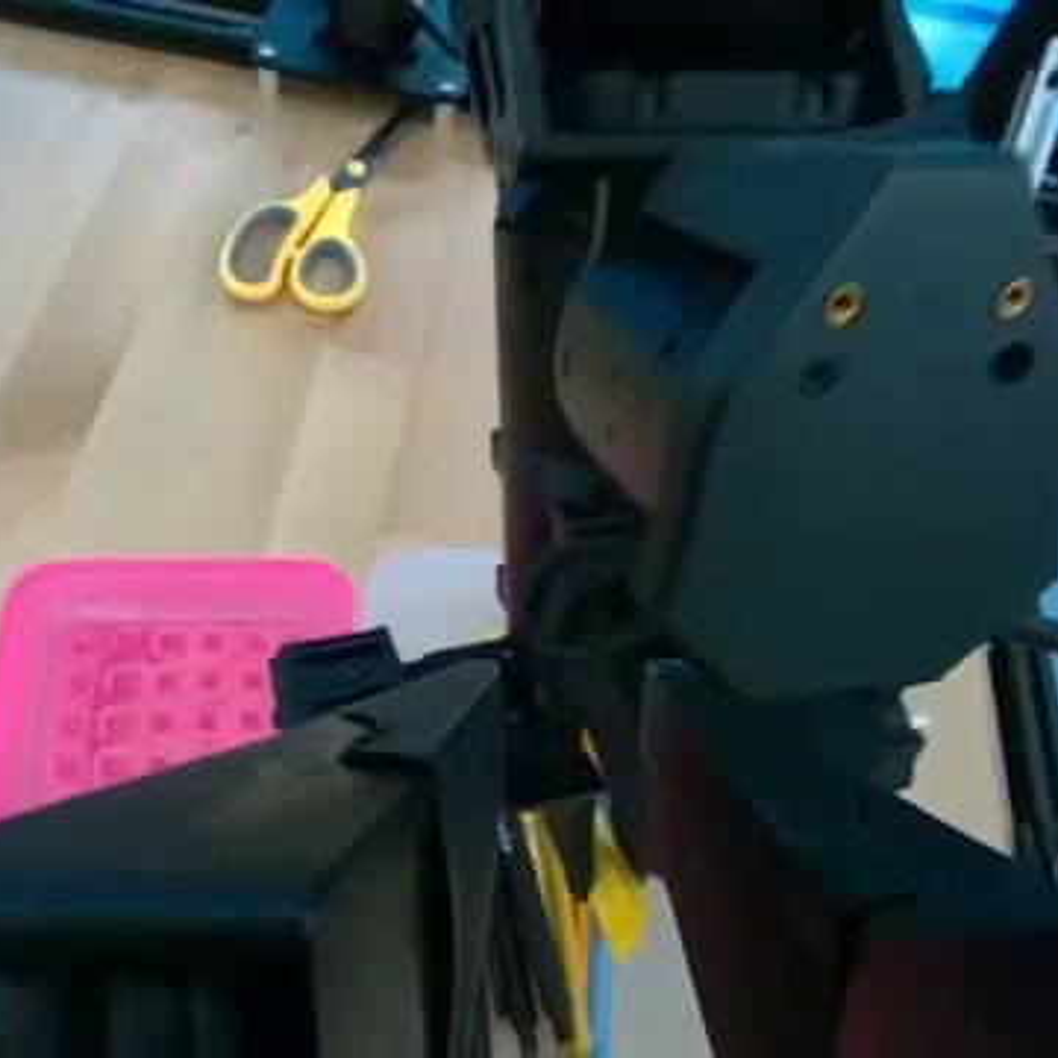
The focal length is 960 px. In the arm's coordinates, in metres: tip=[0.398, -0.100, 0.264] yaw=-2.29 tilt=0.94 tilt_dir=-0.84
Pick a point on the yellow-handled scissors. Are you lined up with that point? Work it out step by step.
Yellow-handled scissors: at (295, 242)
Spot straight below the gripper: (364, 1008)
Error right in the picture ≈ -0.056 m
Error up in the picture ≈ 0.362 m
Picture right, in the arm's axes = (cos(yaw), sin(yaw)) = (cos(-2.29), sin(-2.29)) = (-0.659, -0.752)
Picture up, in the arm's axes = (-sin(yaw), cos(yaw)) = (0.752, -0.659)
Move = error right × picture right + error up × picture up = -0.056 × (-0.659, -0.752) + 0.362 × (0.752, -0.659) = (0.309, -0.196) m
Target = tip + move = (0.398, -0.100) + (0.309, -0.196) = (0.707, -0.296) m
Distance to move = √(0.309² + (-0.196)²) = 0.366 m
Lined up (within 0.02 m)? 0.366 ≥ 0.02, so no
